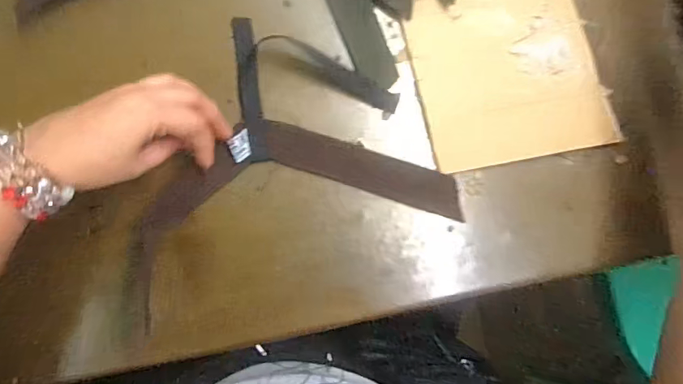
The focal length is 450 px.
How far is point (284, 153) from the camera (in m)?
0.364
